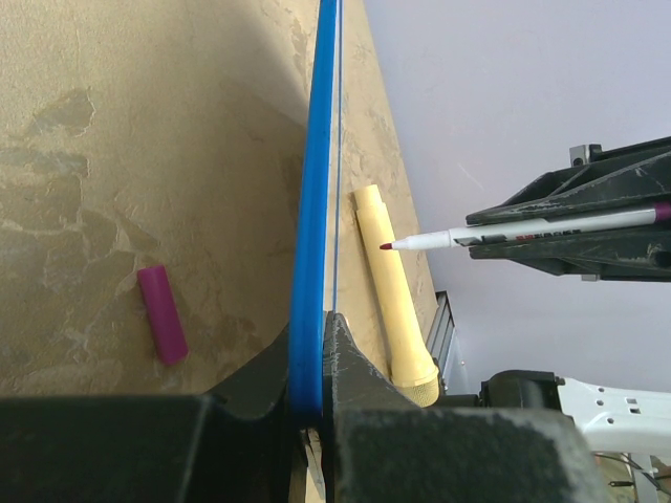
Operator: Based on this photo, what's the distance between the purple cap near x=164, y=319 and the marker near x=655, y=212?
Robot: 222 mm
Operator: Check the length of the purple cap near x=164, y=319.
Robot: 42 mm
